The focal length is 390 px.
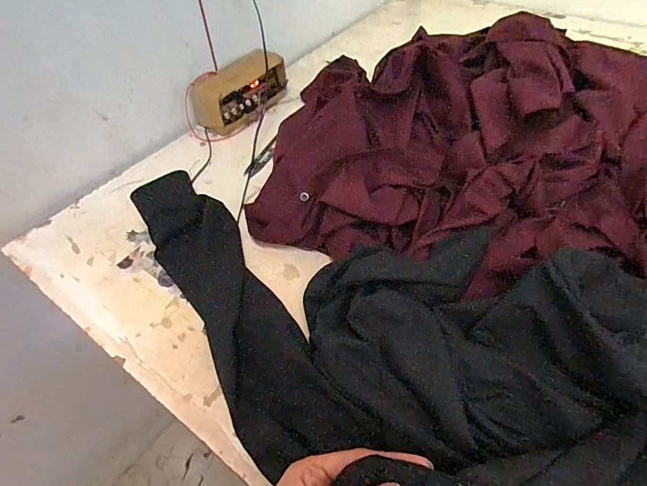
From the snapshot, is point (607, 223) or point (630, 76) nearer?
point (607, 223)

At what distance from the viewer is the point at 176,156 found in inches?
26.28

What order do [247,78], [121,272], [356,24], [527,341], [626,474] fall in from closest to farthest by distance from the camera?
[626,474] → [527,341] → [121,272] → [247,78] → [356,24]

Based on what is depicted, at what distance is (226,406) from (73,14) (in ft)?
1.63

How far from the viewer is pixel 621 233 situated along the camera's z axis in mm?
430

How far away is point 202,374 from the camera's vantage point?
0.42 m

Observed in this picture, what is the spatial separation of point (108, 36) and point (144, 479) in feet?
3.40

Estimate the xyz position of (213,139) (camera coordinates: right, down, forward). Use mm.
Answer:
(-197, -185, 695)

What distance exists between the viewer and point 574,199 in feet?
1.60

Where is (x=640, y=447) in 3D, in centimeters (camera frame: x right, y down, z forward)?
(24.9, 16.1, 30.3)

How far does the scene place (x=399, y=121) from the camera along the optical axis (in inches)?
20.64

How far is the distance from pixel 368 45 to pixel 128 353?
801 mm

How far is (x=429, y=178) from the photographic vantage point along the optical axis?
493mm

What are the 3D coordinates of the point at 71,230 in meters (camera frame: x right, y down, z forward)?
(-0.367, -0.019, 0.564)

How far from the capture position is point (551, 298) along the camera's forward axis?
0.38 m

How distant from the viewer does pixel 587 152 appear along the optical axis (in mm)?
485

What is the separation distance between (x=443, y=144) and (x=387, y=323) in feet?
0.83

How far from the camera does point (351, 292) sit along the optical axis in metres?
0.41

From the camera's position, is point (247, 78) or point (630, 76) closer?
point (630, 76)

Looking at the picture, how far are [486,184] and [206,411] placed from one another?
409mm

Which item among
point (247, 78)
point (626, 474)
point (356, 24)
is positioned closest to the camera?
point (626, 474)

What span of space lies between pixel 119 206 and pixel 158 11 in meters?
0.30

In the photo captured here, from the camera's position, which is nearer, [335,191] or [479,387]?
[479,387]
